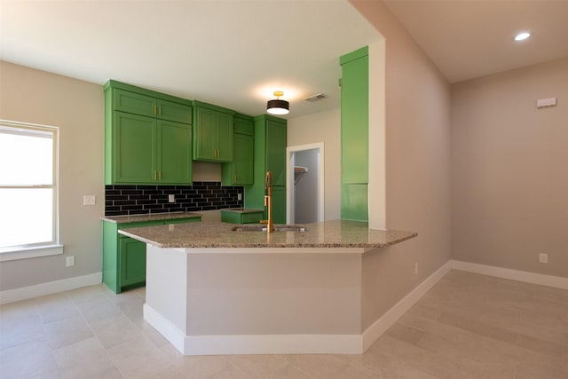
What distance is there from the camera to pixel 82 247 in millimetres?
3461

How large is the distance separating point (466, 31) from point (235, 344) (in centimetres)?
352

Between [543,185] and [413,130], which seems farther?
[543,185]

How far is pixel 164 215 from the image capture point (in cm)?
389

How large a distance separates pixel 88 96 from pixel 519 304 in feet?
18.0

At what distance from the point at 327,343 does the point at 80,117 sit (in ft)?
12.3

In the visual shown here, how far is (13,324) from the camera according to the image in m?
2.49

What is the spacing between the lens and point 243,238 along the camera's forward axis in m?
1.89

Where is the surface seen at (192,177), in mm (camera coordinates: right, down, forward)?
(-1441, -195, 4348)

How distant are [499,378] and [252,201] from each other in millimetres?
4122

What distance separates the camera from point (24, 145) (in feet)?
10.4

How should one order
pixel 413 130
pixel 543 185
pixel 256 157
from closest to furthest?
pixel 413 130
pixel 543 185
pixel 256 157

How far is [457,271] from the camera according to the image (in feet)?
13.2

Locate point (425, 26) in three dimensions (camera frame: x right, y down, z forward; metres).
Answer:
(1.36, -1.56, 2.65)

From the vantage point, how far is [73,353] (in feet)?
6.76

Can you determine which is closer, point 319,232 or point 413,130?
point 319,232

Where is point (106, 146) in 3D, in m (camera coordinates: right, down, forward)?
(-2.29, -0.55, 3.57)

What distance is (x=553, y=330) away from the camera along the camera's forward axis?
235 centimetres

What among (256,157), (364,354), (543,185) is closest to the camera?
(364,354)

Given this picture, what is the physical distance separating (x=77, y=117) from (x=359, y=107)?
3355 millimetres

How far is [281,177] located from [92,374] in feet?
12.8

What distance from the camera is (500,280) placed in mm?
3645

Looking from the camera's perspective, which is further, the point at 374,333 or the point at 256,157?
the point at 256,157
